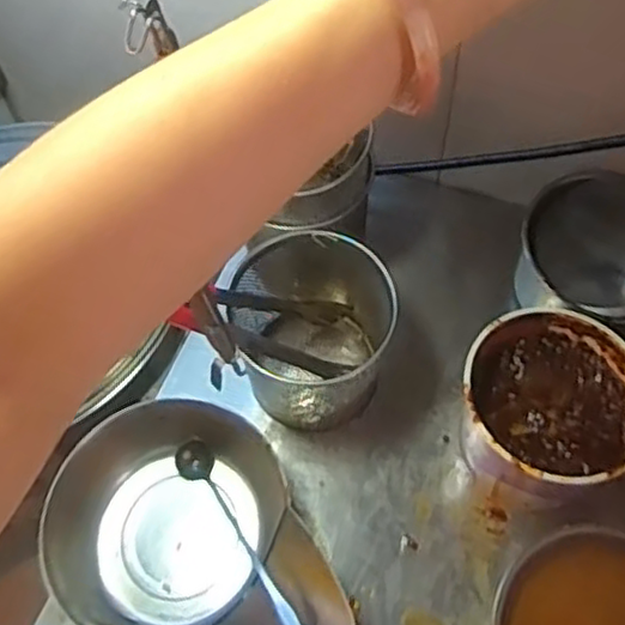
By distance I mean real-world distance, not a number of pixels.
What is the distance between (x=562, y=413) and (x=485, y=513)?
0.132 metres

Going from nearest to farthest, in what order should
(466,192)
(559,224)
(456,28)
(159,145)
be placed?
(159,145), (456,28), (559,224), (466,192)

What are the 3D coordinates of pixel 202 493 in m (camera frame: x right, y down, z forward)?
(-0.111, 0.179, 0.798)

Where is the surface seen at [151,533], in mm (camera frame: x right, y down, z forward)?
(-157, 210, 772)

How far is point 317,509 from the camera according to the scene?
0.780m

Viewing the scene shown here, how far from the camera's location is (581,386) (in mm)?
718

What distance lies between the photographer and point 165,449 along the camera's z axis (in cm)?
79.1

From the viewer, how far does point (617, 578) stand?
0.671 m

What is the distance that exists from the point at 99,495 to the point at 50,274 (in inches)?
21.83

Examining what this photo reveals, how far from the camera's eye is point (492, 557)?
75.7cm

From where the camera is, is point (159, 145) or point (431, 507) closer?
point (159, 145)

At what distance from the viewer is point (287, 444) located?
31.74 inches

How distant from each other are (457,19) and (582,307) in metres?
0.587

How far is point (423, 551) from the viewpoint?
2.483 ft

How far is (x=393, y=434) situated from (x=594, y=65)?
418 millimetres

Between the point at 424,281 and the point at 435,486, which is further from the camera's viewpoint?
the point at 424,281

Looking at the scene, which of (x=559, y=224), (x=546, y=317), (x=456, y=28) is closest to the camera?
(x=456, y=28)

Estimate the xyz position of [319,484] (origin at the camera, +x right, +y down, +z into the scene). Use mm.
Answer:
(6, 168, 792)

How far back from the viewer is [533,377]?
729 millimetres

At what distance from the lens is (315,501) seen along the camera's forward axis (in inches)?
30.83

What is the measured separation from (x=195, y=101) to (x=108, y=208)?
44 mm

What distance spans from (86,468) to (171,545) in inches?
4.67

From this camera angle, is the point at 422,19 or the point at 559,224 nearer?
the point at 422,19
